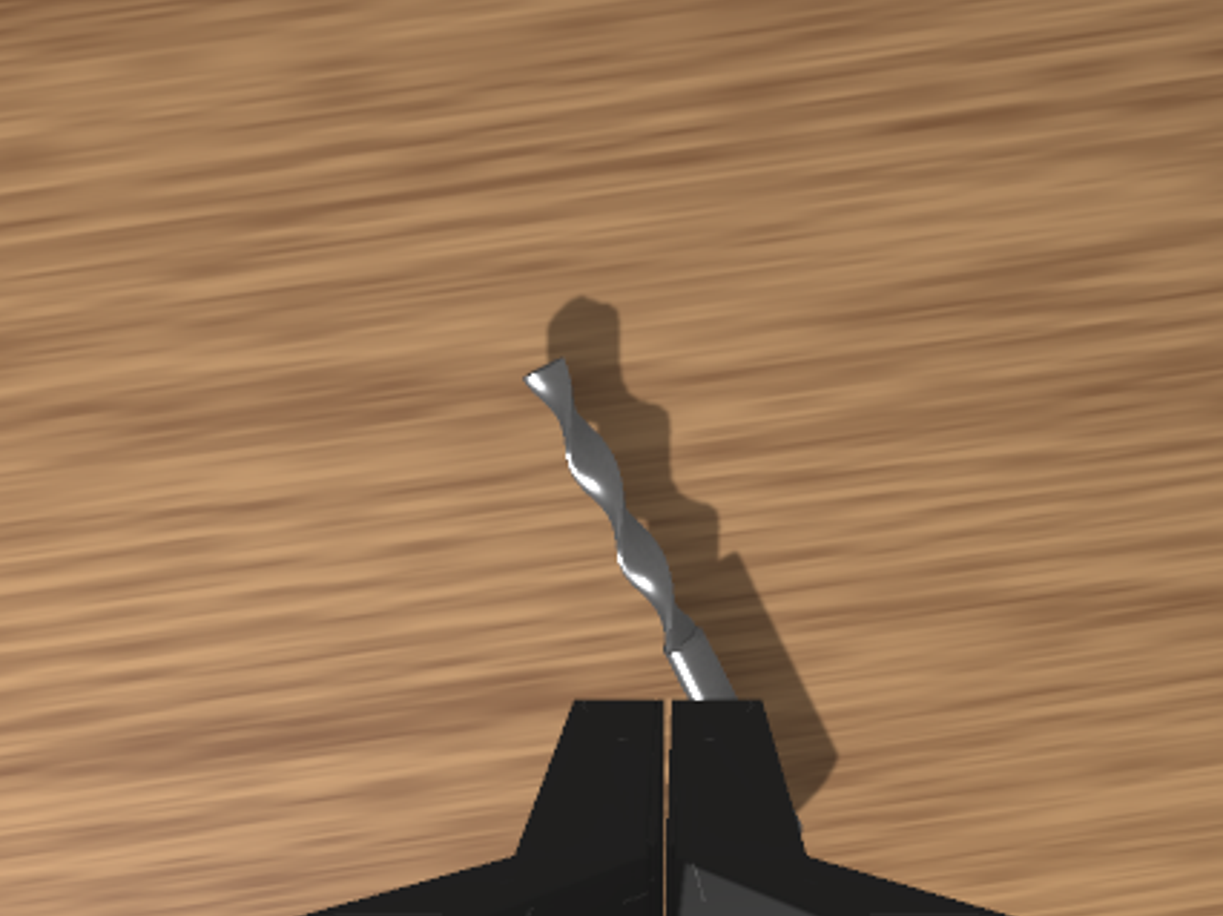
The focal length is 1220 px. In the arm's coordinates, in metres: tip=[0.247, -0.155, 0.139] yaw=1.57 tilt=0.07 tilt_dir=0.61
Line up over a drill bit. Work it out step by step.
Drill bit: at (630, 538)
Going straight down, the gripper lands at: (659, 515)
Gap right in the image ≈ -0.005 m
Gap up in the image ≈ -0.002 m
Image right, in the arm's axes = (cos(yaw), sin(yaw)) = (cos(1.57), sin(1.57)) = (0.001, 1.000)
Image up, in the arm's axes = (-sin(yaw), cos(yaw)) = (-1.000, 0.001)
Move = gap right × image right + gap up × image up = -0.005 × (0.001, 1.000) + (-0.002) × (-1.000, 0.001) = (0.002, -0.005) m
Goal = tip + move = (0.247, -0.155) + (0.002, -0.005) = (0.249, -0.160) m
Distance to move = √(0.002² + (-0.005)²) = 0.005 m
Lined up before the move (within 0.02 m)? 0.005 < 0.02, so yes
